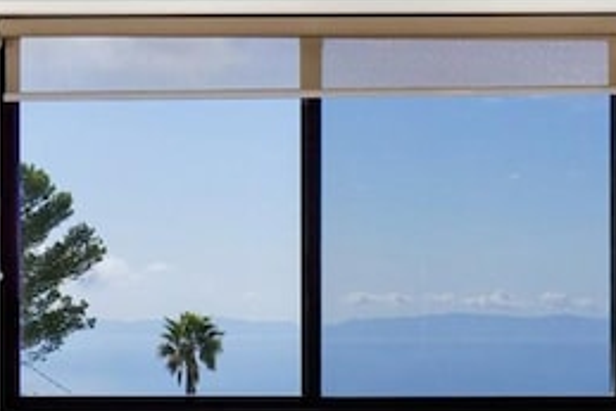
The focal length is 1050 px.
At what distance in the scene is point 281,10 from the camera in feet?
9.80

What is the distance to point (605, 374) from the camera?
9.83 ft

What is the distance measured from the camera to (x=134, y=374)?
125 inches

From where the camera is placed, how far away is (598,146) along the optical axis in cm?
308

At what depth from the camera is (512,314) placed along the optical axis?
3059 millimetres

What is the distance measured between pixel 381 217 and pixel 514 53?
2.04 ft

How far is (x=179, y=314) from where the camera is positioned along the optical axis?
317 cm

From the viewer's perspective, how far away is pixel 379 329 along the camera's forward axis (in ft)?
10.2

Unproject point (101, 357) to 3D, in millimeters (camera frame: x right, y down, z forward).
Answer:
(-606, 454, 3195)

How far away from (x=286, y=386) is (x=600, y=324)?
3.11ft

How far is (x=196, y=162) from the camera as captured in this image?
3.21 meters

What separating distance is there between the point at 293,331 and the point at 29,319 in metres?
0.78

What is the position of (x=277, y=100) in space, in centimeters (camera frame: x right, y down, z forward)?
(-8, -30, 313)

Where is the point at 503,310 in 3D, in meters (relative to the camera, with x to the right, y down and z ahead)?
(0.58, 0.31, 3.07)

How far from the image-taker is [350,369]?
309 centimetres

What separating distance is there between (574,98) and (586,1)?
0.32 meters

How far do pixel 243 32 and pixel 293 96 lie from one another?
0.72 ft

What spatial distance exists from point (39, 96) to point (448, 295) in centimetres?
128
